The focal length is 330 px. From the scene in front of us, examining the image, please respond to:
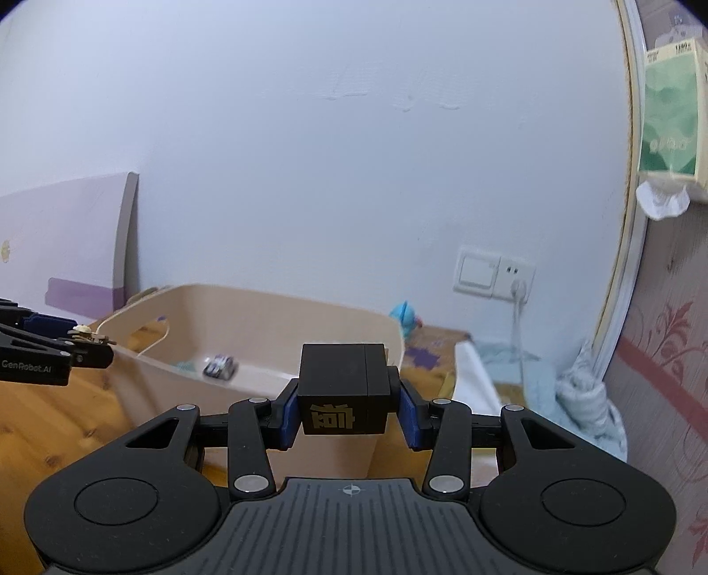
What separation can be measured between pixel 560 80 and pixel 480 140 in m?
0.265

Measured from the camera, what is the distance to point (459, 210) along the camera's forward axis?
24.16 inches

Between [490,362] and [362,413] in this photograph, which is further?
[490,362]

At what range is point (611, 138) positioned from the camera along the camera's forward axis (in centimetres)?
49.3

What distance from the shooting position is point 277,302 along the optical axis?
41.1 cm

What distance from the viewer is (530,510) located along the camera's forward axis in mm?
45

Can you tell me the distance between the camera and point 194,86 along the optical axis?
57.8 cm

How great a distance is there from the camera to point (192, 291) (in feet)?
1.357

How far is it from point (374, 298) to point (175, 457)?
646mm

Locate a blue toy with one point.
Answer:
(405, 319)

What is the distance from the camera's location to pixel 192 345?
434 millimetres

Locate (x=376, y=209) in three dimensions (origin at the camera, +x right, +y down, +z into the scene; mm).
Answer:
(48, -203, 637)

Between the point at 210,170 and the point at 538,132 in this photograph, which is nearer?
the point at 538,132

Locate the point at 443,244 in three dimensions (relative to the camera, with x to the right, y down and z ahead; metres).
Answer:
(0.184, -0.134, 0.641)

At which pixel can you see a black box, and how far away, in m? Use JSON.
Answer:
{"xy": [343, 387], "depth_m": 0.120}

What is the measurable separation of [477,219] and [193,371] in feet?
1.903

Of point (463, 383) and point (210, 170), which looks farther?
point (210, 170)

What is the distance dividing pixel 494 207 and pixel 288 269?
0.451m

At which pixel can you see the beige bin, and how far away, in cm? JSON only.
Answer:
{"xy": [266, 319], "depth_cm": 41.9}

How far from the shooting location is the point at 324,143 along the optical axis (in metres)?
0.603
